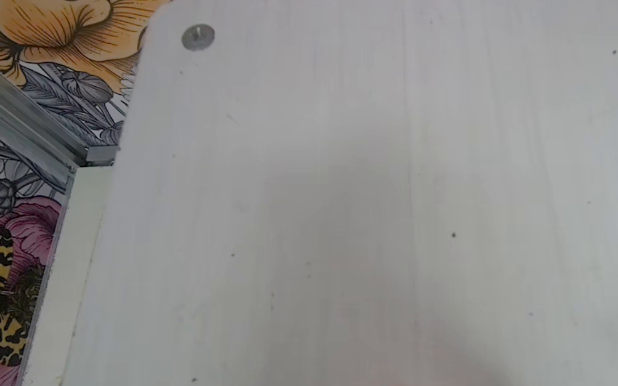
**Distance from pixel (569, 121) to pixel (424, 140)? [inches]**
1.9 in

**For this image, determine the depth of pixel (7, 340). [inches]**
21.9 in

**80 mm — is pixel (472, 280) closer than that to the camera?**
no

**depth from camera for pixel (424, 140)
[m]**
0.132 m

